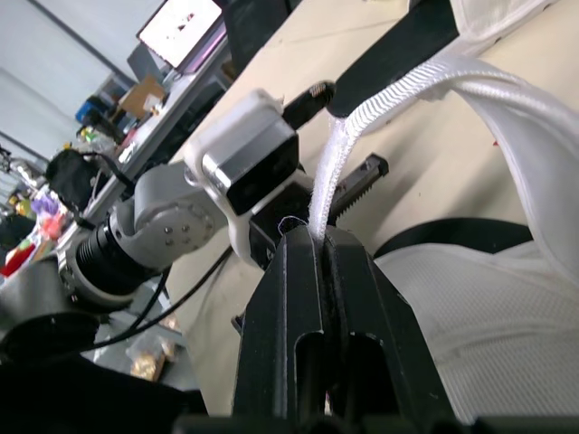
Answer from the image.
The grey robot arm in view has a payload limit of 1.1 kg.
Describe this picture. A black gripper pinches white fabric edging over a pale table, with another grey and white robot arm nearby and a cluttered desk with a lit screen in the background.
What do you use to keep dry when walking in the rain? An umbrella or raincoat
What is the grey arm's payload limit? The grey arm's payload limit is 1.1 kg.
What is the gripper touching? A white fabric strap or edging
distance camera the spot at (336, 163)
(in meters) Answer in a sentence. The spot at (336, 163) sits about 0.091 m away.
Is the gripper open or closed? The gripper is closed, or nearly so.
